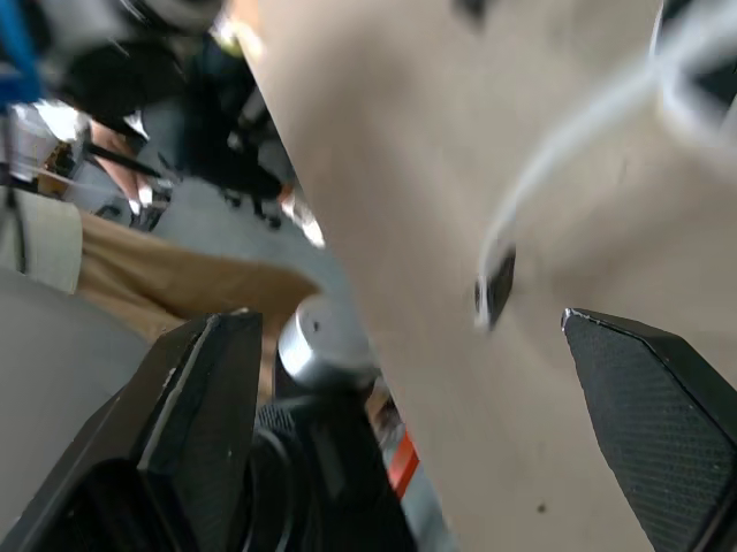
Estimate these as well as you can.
> At what distance from the camera does the spot at (x=43, y=97) appear in m?
Approx. 0.235 meters.
> how much behind the spot at (x=618, y=351) is the spot at (x=357, y=169)
Answer in m.
Approx. 0.138 meters.
> Give me the range from the camera to the spot at (x=310, y=397). Answer in m.
Approx. 0.352 meters.
